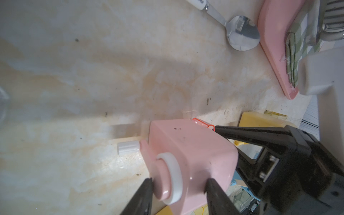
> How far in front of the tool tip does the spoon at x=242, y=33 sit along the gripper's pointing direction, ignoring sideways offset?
roughly 4.7 in
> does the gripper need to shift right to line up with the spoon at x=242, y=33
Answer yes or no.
yes
